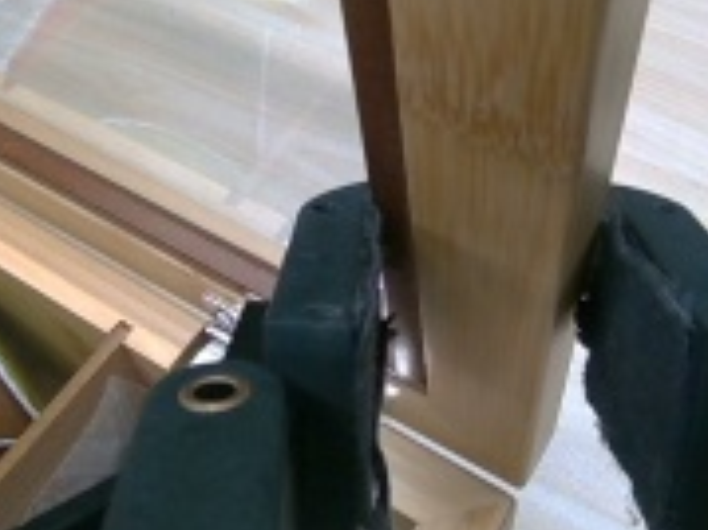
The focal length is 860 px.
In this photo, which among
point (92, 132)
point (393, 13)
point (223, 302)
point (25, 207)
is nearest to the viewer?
point (393, 13)

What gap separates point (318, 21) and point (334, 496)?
27.5 centimetres

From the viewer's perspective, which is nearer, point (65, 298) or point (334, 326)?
point (334, 326)

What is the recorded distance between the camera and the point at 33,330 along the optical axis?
0.190m

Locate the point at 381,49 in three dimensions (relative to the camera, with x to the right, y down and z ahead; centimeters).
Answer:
(0.3, -1.9, 7.4)

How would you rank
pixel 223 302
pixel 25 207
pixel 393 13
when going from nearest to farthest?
pixel 393 13 → pixel 223 302 → pixel 25 207

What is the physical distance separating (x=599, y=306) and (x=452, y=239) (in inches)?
0.70

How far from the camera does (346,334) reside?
0.237ft

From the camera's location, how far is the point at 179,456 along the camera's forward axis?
0.205 feet

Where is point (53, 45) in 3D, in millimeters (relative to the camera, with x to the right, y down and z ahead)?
(-114, -84, 330)

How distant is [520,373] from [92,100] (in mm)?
248

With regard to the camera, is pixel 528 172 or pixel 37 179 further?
pixel 37 179

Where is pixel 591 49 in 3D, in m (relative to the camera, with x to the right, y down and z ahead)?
(0.018, -0.016, 0.063)

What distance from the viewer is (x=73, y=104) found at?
1.021 ft

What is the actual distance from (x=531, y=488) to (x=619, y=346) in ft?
0.470

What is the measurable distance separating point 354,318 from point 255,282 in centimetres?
8.6

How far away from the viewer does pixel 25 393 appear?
19.3 cm

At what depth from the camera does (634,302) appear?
3.24 inches

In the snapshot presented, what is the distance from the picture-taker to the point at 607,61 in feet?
0.217

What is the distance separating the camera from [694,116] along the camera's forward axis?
28.5 centimetres

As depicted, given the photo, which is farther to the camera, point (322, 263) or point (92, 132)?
point (92, 132)

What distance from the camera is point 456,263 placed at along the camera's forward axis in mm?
92
